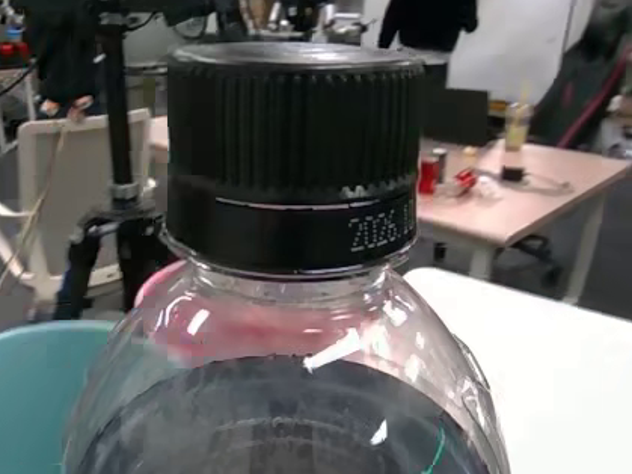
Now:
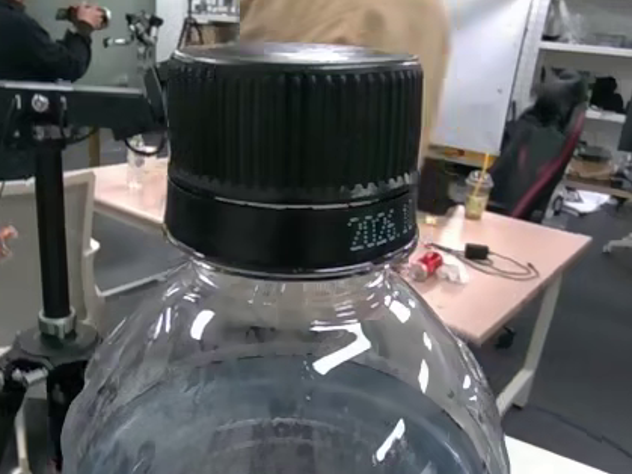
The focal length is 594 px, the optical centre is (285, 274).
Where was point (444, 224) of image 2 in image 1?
[483, 153]
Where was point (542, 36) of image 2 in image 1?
out of view
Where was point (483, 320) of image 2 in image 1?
[513, 226]
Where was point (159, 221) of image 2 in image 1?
hidden
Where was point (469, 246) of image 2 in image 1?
[506, 169]
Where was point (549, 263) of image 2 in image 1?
[586, 182]
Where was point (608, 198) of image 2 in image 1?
out of view
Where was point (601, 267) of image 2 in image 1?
out of view
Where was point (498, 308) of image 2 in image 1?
[528, 216]
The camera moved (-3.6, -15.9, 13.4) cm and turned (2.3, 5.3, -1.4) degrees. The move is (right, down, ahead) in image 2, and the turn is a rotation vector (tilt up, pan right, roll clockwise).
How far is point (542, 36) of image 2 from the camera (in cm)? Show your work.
In image 1: out of view, so can't triangulate
Depth by eye ≈ 586.8 cm
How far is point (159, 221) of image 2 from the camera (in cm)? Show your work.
In image 1: hidden, so can't triangulate
Depth by eye ≈ 193.7 cm
